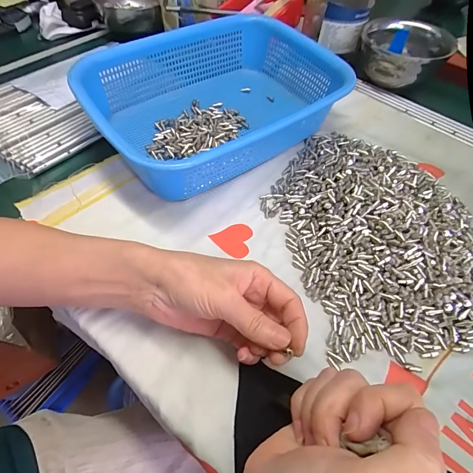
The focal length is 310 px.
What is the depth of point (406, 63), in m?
0.42
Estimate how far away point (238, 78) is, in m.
0.33
